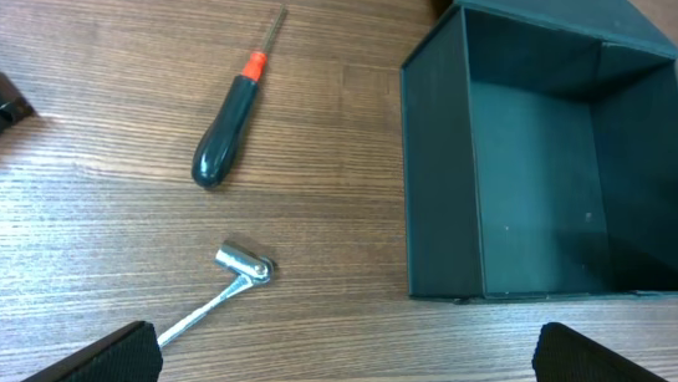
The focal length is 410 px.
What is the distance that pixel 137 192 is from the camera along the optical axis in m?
0.24

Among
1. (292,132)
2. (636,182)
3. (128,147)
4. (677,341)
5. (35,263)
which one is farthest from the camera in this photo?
(677,341)

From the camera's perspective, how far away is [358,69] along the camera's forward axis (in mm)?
308

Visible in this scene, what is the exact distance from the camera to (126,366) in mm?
82

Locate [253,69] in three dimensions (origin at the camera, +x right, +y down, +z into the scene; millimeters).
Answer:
(-56, -80, 268)

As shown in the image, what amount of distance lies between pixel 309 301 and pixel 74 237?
0.459 ft

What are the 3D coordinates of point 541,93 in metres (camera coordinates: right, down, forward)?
(0.179, -0.086, 0.351)

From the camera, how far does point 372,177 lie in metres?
0.29

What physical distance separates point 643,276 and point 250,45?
35.0 cm

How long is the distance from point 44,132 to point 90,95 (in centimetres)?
3.3

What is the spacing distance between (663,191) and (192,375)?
0.36 meters

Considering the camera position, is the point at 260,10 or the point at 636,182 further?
the point at 636,182

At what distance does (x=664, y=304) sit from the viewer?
0.35 m

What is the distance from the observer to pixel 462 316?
287 millimetres

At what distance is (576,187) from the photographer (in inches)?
13.59

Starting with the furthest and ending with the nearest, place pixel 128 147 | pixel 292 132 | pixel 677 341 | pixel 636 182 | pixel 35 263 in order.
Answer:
pixel 677 341
pixel 636 182
pixel 292 132
pixel 128 147
pixel 35 263

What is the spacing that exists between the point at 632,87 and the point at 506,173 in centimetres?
13.3

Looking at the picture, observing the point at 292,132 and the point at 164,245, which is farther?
the point at 292,132

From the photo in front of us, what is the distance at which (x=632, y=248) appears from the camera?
1.052 feet

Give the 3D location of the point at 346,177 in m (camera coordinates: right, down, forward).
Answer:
(0.005, -0.010, 0.285)

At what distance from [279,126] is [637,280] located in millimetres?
307

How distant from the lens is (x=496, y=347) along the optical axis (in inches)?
11.40

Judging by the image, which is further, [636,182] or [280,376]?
[636,182]
